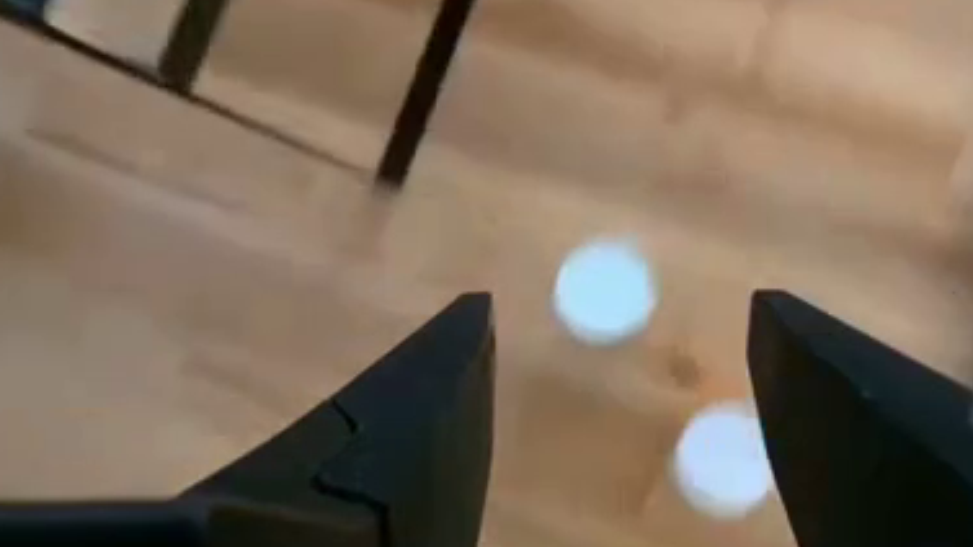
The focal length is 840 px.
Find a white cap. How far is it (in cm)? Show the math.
Location: (721, 463)
Edges: (706, 410), (733, 517)
Size in the image = sqrt((733 - 706)^2 + (517 - 410)^2) = 110 px
Real size ≈ 3.5 cm
Depth = focal length * real size / size in the image = 840 * 3.5 / 110 = 26.7 cm
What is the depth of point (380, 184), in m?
0.303
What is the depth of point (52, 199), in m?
0.316
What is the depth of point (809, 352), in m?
0.086
